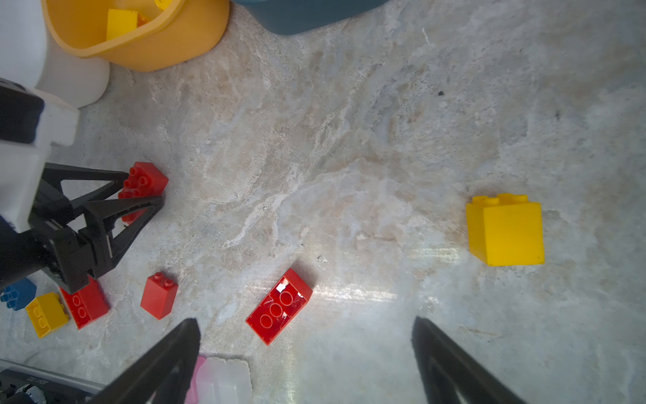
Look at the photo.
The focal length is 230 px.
- Ignoring the half of the frame that the yellow brick located at <121, 24> is missing from, which half remains to look at, right or left?
= left
- Scanning the photo from the right edge inward, does the yellow cube located at <505, 229> show up later than the yellow brick located at <121, 24>?
= no
- Does a leftward nudge carry the yellow cube located at <505, 229> toward the centre or away from the centre of the image?
= toward the centre
